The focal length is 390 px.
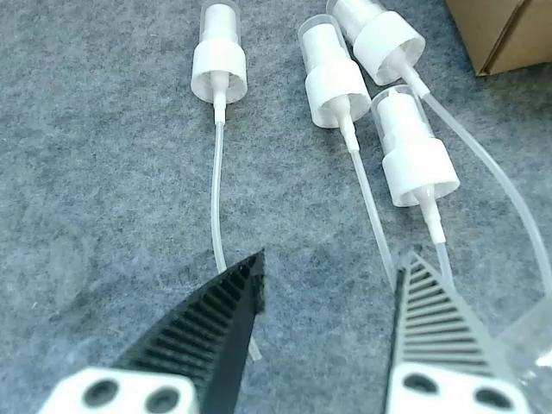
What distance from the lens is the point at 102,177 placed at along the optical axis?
0.566 ft

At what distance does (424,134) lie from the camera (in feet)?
0.462

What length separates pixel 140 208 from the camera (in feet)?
0.542

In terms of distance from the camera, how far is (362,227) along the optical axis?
150 mm

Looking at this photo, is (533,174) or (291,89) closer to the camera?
(533,174)

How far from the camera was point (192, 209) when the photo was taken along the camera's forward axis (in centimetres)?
16.2

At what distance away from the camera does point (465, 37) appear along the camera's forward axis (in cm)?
16.1

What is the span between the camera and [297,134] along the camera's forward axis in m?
0.166

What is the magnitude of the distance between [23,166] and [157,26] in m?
0.093

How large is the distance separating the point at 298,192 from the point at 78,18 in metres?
0.153

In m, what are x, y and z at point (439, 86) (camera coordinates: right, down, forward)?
(0.069, -0.049, 0.163)

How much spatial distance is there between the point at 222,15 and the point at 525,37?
11.9 cm

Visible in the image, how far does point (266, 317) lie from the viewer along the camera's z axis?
0.145 meters

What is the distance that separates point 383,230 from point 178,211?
3.26 inches

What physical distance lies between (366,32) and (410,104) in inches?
1.40

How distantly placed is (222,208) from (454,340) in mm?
99

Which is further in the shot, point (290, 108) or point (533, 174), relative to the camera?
point (290, 108)

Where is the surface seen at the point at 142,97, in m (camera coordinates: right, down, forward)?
(-0.062, -0.050, 0.183)

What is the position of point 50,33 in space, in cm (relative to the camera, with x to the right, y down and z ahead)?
(-11.7, -9.0, 20.4)

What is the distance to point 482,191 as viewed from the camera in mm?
148

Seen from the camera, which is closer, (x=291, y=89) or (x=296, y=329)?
(x=296, y=329)
